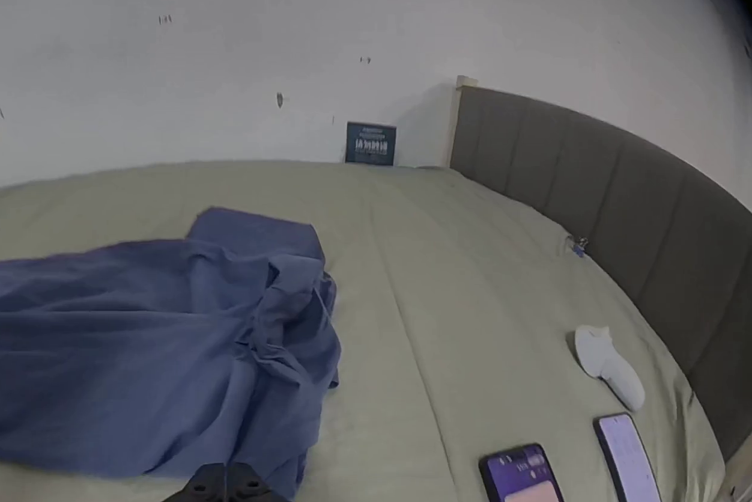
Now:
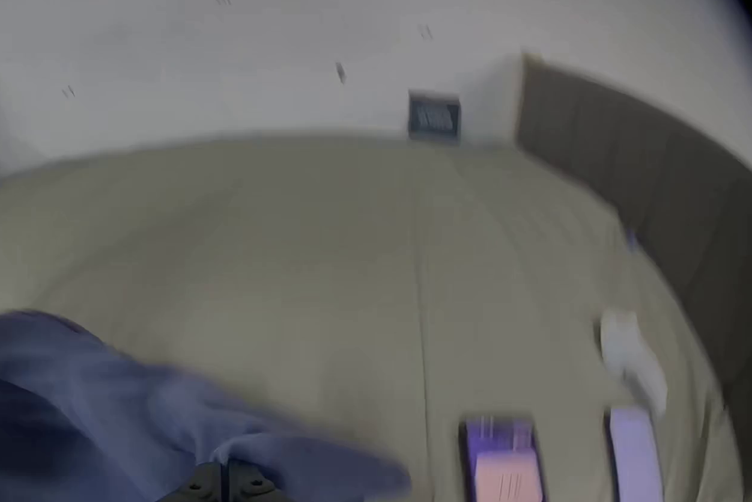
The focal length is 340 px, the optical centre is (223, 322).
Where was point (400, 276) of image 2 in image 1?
[382, 308]
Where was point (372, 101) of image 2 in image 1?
[311, 130]
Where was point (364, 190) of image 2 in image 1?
[321, 219]
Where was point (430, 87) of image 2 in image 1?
[367, 117]
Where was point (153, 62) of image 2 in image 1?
[89, 85]
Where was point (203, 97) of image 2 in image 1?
[138, 124]
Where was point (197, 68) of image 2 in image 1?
[135, 94]
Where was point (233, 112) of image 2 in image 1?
[169, 141]
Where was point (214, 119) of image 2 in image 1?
[148, 148]
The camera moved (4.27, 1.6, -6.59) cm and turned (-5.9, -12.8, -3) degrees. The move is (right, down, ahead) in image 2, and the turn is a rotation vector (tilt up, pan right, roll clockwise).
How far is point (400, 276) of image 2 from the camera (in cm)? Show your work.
Same point in image 1: (382, 308)
Lens distortion: too large to triangulate
Estimated depth ≈ 37.3 cm
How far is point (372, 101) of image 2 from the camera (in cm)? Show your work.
Same point in image 1: (311, 130)
Lens distortion: too large to triangulate
Estimated depth ≈ 86.8 cm
